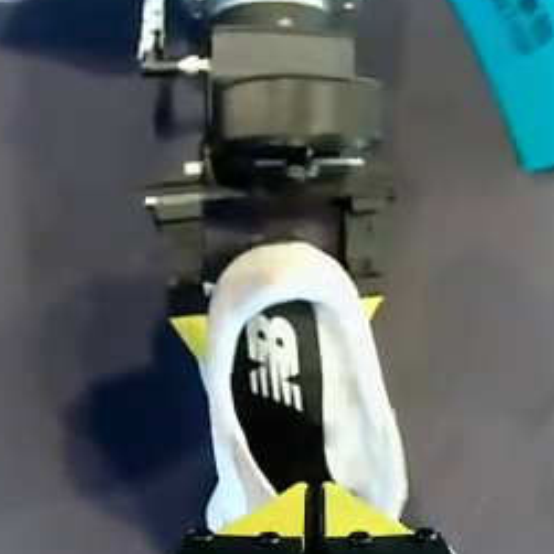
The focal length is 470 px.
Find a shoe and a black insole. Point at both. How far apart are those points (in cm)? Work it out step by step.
Shoe: pixel (299, 402), depth ~ 26.9 cm
Black insole: pixel (279, 345), depth ~ 26.2 cm
Gap in the image plane ~ 3.6 cm
Depth gap = 26.9 - 26.2 = 0.7 cm
Distance = sqrt(gap in the image plane**2 + depth gap**2) = sqrt(3.6**2 + 0.7**2) = 3.7 cm
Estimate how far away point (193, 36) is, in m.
0.28
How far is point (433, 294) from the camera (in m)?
0.33
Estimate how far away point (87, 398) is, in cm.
27.2
